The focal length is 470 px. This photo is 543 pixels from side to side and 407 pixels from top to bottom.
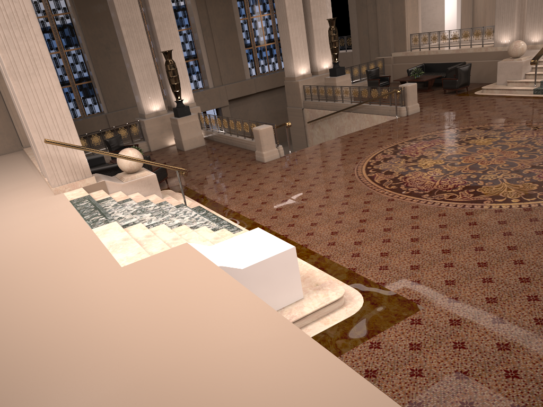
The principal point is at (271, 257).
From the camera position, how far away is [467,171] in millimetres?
8588

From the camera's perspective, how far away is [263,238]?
542cm

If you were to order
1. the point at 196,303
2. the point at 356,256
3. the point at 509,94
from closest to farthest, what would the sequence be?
the point at 196,303, the point at 356,256, the point at 509,94

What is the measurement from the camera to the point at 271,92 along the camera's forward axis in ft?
80.4

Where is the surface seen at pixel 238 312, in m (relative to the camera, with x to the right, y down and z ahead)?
(-0.27, 0.45, 3.80)

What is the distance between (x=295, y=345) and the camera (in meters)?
3.30

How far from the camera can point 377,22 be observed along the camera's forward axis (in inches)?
749

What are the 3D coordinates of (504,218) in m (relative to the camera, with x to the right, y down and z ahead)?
(3.32, -0.56, 6.65)

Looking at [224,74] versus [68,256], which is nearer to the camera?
[68,256]

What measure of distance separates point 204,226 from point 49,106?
3412mm

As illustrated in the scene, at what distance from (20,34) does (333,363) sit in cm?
728

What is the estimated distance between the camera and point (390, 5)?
18.3m

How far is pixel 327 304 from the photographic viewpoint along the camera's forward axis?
5.20 metres

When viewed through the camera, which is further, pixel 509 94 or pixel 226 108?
pixel 226 108

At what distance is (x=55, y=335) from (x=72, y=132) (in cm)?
518

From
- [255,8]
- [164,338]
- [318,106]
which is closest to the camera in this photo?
[164,338]

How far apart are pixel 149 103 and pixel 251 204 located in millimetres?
7808

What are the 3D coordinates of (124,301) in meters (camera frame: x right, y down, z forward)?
(-1.35, 0.41, 4.29)

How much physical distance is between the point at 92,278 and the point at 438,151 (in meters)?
7.82

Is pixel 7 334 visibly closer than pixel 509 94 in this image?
Yes

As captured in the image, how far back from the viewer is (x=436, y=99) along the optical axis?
1472cm

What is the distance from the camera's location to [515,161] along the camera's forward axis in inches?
339

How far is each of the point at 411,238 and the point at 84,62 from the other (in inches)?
729
